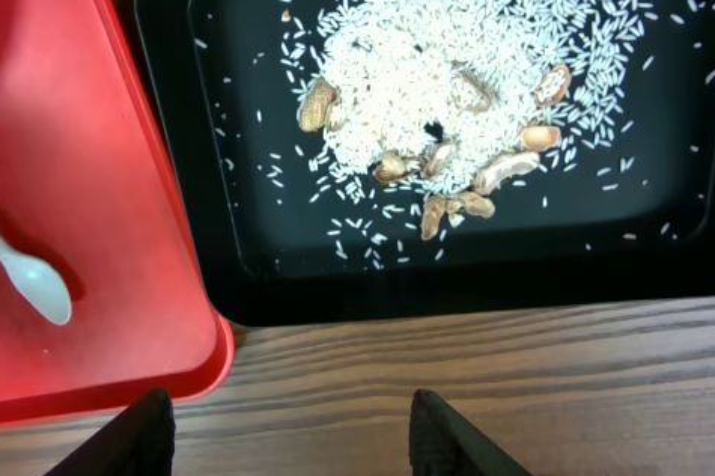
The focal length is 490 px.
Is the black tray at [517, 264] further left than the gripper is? no
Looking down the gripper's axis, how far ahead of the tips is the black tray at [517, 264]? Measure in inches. I'd say 6.4 inches.
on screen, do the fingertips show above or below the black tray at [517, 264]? The fingertips appear below the black tray at [517, 264] in the image.
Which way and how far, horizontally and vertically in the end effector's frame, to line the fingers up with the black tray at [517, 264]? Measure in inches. You'd move 4.8 inches to the right and 2.2 inches down.
